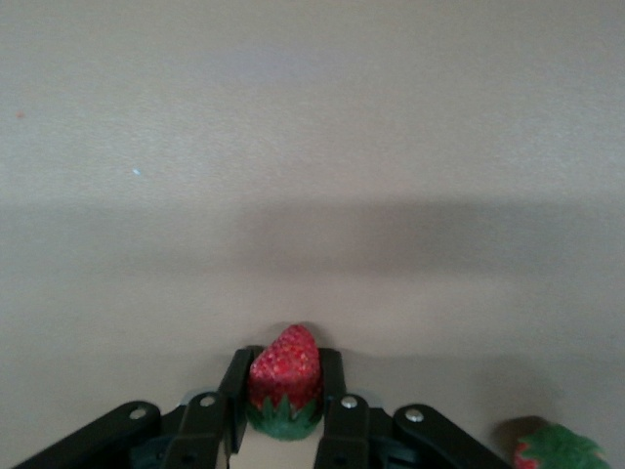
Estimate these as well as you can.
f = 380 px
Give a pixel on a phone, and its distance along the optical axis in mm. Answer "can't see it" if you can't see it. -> can't see it
How far into the scene is point 191,431, counting from the camera? Answer in mm. Number only. -> 103
Please tell me the depth of point 399,316 as seen from the camera. Answer in mm. Number only. -> 156
I want to know how far the strawberry at 283,376 is from the camera. Answer in mm. Number only. Answer "can't see it" if you can't see it. -> 134
